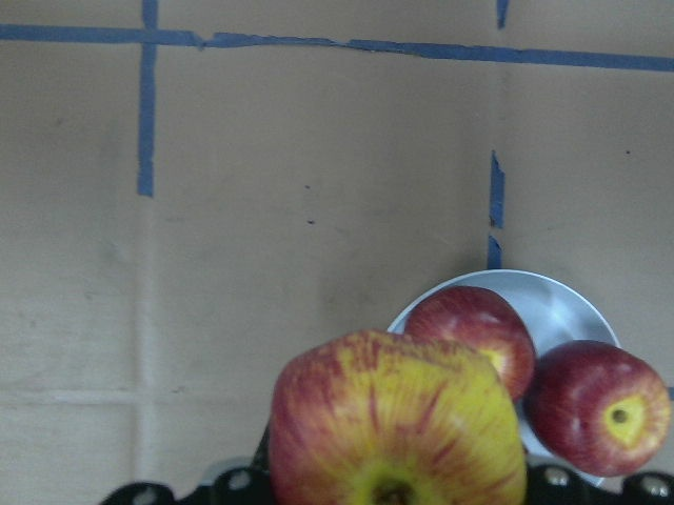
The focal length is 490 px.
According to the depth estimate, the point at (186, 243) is 0.317m from the camera.
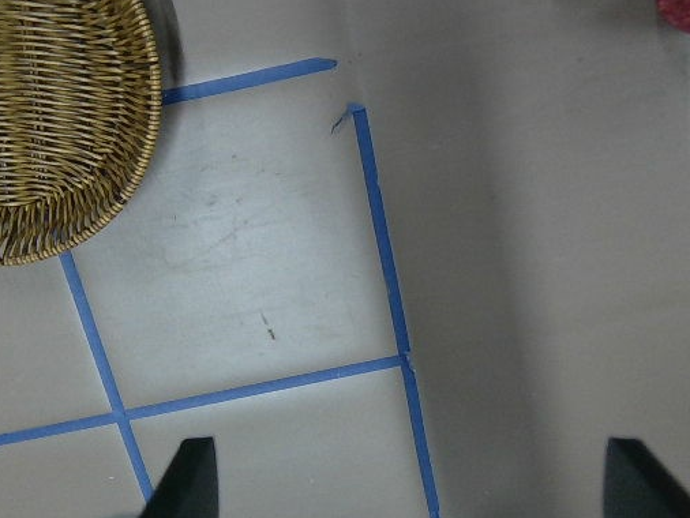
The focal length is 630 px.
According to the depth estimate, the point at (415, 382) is 0.509m from the camera.
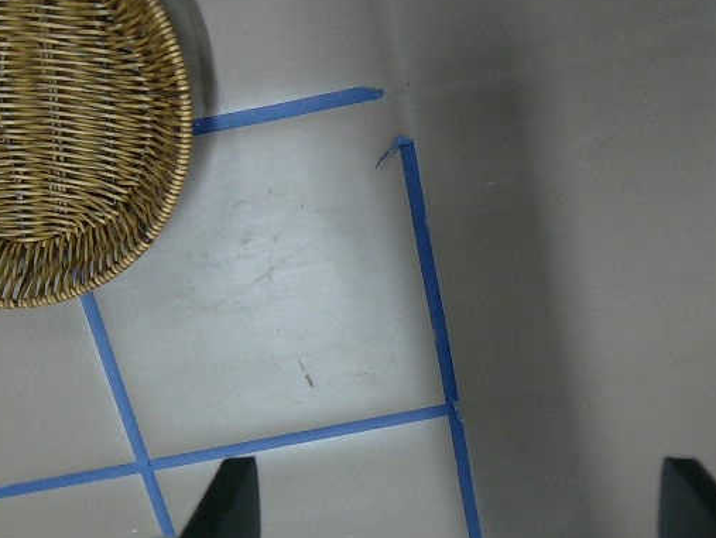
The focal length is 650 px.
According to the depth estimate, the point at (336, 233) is 0.444m from the camera.
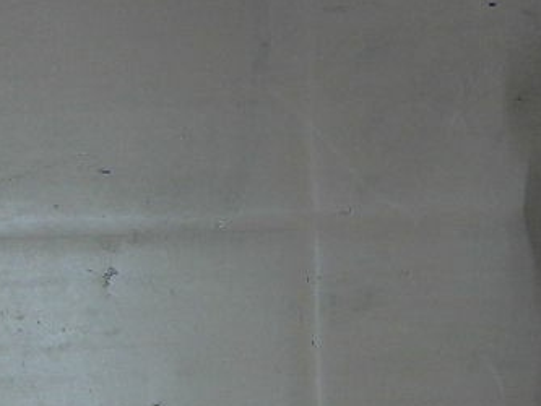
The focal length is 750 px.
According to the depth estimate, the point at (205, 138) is 0.428m from the camera.
